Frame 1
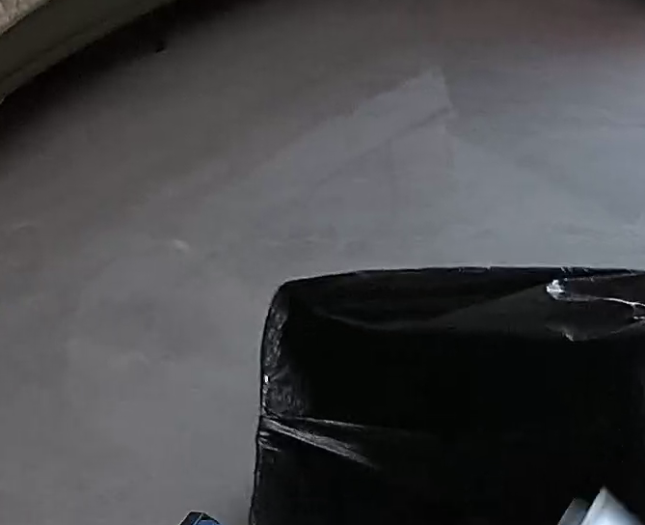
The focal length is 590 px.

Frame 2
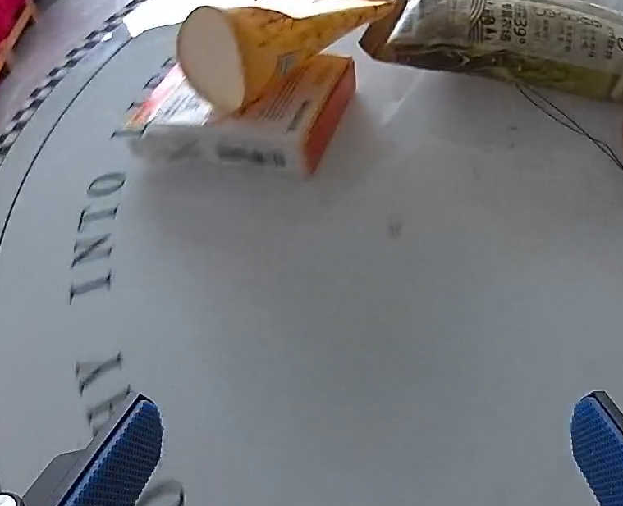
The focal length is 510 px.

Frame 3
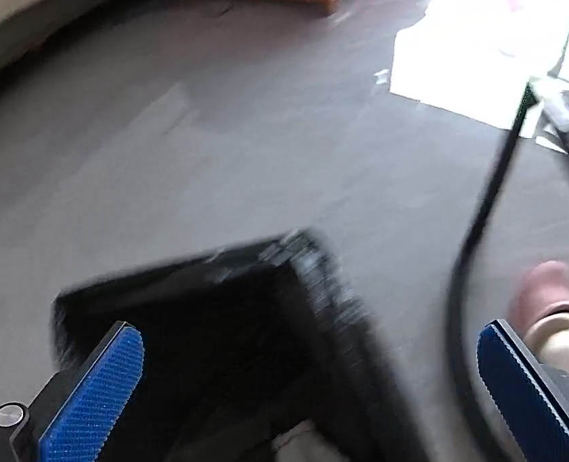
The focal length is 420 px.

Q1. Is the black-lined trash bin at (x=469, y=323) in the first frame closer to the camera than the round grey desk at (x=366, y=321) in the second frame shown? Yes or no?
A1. no

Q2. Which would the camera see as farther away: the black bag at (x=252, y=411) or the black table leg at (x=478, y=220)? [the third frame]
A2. the black table leg

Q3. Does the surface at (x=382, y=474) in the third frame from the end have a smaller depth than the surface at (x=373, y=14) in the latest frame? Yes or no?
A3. yes

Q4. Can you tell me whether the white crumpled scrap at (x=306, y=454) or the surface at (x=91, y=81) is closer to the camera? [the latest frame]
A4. the white crumpled scrap at (x=306, y=454)

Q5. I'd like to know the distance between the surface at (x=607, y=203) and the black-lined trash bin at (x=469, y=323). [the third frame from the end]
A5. 0.484 m

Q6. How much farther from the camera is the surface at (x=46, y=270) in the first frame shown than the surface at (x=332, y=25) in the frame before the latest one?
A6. 0.666 m

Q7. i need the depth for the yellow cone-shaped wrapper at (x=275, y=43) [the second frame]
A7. 0.206 m

